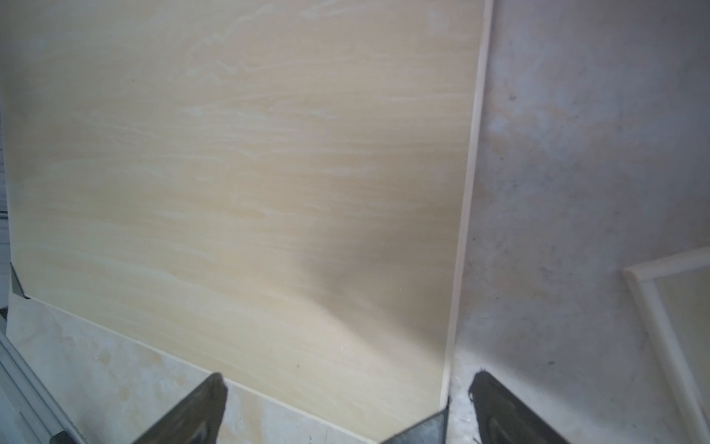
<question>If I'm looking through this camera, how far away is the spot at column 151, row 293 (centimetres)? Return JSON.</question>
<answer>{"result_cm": 19.9}</answer>
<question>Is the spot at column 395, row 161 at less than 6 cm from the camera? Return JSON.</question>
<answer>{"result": false}</answer>
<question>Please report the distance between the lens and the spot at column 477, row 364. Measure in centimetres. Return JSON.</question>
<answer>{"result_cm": 11.3}</answer>
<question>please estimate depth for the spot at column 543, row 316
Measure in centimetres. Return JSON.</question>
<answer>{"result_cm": 10.3}</answer>
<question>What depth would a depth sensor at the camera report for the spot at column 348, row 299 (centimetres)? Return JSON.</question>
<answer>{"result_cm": 13.4}</answer>
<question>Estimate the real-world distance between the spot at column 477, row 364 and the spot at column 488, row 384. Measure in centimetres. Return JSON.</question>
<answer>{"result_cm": 3.4}</answer>
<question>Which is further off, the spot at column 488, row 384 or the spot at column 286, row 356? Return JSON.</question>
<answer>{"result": "spot at column 286, row 356"}</answer>
